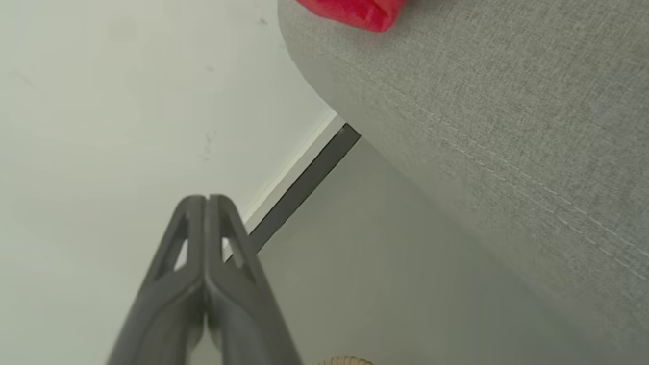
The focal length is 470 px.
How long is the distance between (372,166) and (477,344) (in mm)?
299

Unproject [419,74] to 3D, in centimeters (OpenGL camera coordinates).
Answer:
(5.0, 5.9, -27.3)

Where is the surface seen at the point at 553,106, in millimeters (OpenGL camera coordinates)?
(89, 30, -207)

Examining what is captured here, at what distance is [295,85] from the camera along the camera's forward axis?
67.6 centimetres

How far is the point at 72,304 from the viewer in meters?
0.732

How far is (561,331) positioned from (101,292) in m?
0.653

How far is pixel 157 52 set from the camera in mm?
578

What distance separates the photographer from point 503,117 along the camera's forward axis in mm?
226

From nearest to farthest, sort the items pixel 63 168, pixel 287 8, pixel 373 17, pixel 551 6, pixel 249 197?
pixel 551 6, pixel 373 17, pixel 287 8, pixel 63 168, pixel 249 197

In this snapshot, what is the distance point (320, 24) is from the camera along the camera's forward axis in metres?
0.368

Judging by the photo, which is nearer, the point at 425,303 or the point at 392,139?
the point at 392,139

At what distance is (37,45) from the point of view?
1.694 ft

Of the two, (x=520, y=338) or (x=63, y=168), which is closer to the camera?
(x=520, y=338)

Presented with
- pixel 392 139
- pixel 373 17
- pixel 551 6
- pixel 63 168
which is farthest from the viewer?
pixel 63 168

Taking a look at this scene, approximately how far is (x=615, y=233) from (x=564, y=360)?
13.38 inches

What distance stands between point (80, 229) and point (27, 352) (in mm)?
301

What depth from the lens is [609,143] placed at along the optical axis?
0.188 m

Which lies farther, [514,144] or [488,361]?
[488,361]

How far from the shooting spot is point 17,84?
529 millimetres

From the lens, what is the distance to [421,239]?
62.9 centimetres

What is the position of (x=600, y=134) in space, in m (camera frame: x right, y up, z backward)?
(0.097, 0.017, -0.190)

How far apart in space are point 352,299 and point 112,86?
433mm

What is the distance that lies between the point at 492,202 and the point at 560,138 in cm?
5.1
